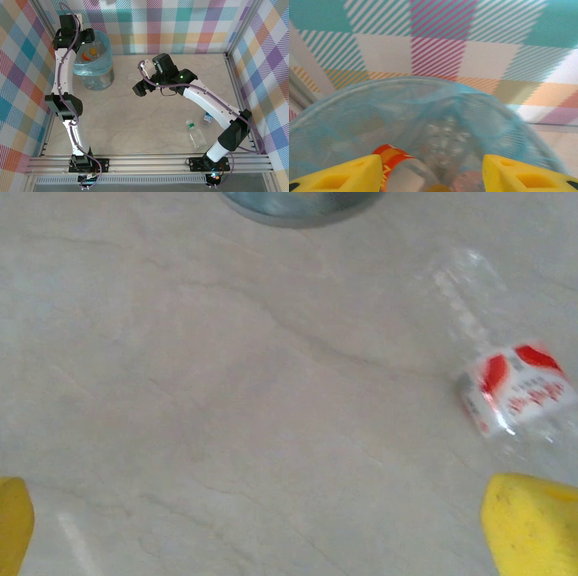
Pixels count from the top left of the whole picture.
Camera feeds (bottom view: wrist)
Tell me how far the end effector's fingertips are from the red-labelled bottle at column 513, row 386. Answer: 27.0 cm
